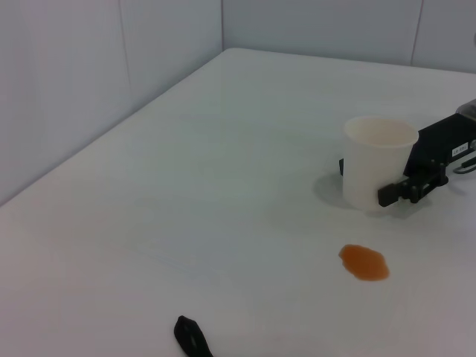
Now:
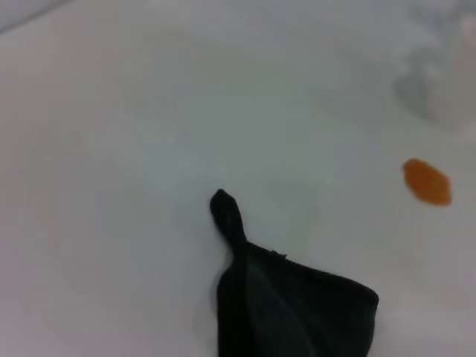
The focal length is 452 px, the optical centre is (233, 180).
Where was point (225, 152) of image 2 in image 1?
[181, 282]
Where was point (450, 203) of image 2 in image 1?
[388, 276]
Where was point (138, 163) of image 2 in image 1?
[102, 313]
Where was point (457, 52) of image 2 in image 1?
[351, 151]
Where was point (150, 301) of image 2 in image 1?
out of view
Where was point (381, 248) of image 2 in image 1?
[336, 332]
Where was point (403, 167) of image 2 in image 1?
[340, 255]
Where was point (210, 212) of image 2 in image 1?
[175, 339]
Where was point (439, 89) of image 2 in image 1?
[351, 183]
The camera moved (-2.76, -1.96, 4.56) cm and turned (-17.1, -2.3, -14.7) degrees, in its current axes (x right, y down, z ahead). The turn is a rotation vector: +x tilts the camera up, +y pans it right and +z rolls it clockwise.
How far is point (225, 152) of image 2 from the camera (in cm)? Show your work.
Match in image 1: (181, 282)
Lens distortion: small
With the camera's turn undone = (181, 282) rotated by (17.1, 2.3, 14.7) degrees = (193, 133)
Shift in x = 193 - 225 = -32 px
Pixels from centre = 193 - 233 = -40 px
Depth = (focal length · move right - pixels from centre · move ahead) / shift = (452 · (-2.76) - (-40) · 4.56) / (-32) = (-1247.52 - (-182.4)) / (-32) = -1065.12 / (-32) = 33.3 cm
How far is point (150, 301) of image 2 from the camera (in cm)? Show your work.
Match in image 1: out of view, so can't triangulate
Depth ≈ 25.1 cm
